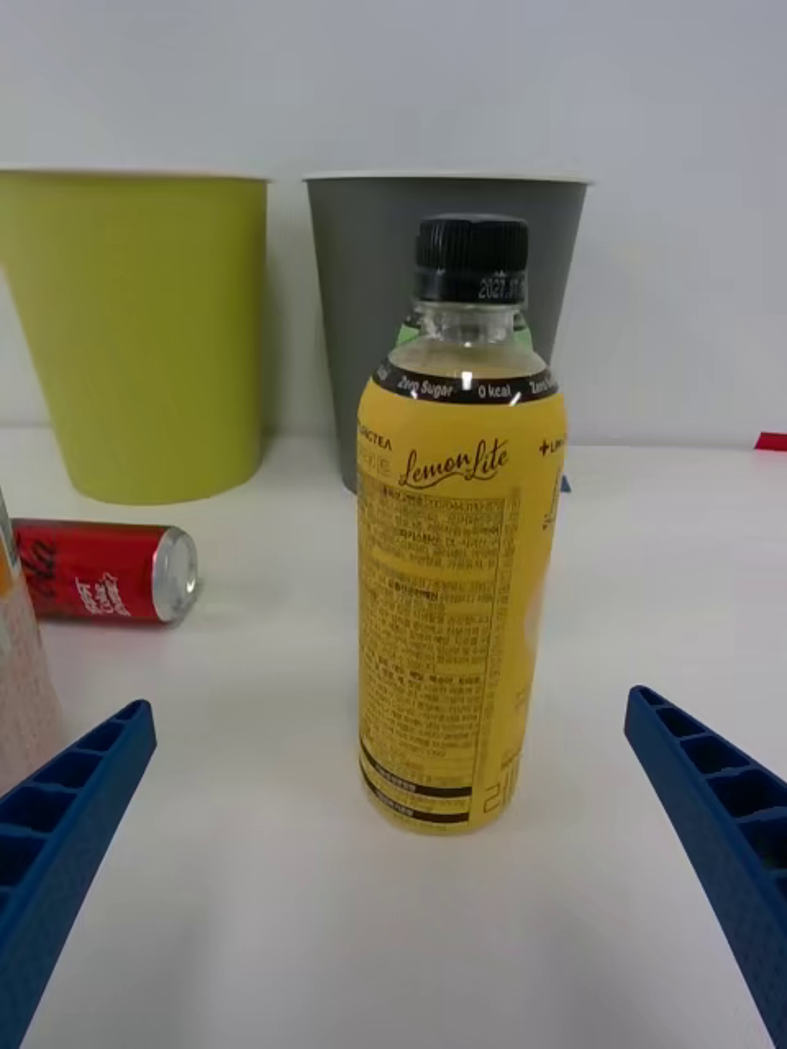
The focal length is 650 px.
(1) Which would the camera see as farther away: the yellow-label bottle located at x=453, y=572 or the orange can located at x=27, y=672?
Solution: the orange can
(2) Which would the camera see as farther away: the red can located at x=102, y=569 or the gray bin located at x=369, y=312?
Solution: the gray bin
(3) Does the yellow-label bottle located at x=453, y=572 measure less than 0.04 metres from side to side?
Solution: No.
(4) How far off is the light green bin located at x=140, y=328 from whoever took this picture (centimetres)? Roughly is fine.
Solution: Somewhere near 44 centimetres.
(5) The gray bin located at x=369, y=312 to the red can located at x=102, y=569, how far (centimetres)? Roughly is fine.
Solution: Roughly 24 centimetres.
